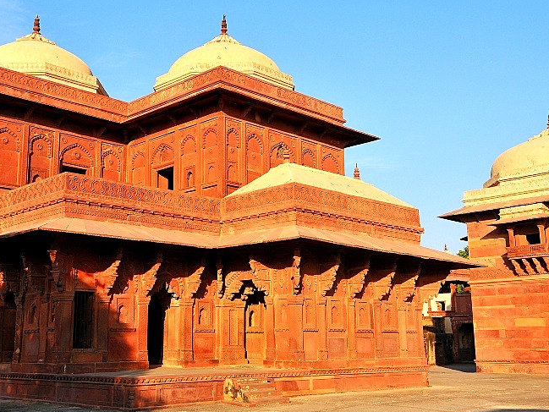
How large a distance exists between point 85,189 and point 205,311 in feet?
15.2

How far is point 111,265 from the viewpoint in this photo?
15.8m

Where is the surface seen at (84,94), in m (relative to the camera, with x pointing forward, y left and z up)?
(21.77, 5.97, 3.50)

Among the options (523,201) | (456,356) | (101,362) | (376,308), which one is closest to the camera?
(101,362)

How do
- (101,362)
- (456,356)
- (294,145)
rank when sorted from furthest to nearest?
(456,356), (294,145), (101,362)

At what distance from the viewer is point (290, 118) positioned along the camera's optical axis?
22.2 m

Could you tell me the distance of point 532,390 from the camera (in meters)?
18.3

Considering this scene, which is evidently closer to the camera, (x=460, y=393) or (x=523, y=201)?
(x=460, y=393)

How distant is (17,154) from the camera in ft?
65.6

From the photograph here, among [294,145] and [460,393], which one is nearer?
[460,393]

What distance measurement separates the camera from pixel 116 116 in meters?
22.2

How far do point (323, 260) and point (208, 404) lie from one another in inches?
188

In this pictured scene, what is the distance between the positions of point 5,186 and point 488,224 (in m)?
17.9

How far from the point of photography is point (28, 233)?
1444 centimetres

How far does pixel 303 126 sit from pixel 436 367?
1616 centimetres

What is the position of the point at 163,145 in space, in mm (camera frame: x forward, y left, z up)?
(21741, 3453, 1871)

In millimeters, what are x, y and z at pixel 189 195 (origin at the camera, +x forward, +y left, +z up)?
(17942, 2193, 283)

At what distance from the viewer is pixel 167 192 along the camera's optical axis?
57.2 ft

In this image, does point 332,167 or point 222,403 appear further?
point 332,167

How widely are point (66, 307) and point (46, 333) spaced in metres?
0.85

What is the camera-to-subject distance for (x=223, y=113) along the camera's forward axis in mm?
20112

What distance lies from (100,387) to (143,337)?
3002mm

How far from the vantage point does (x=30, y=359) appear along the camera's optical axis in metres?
15.7
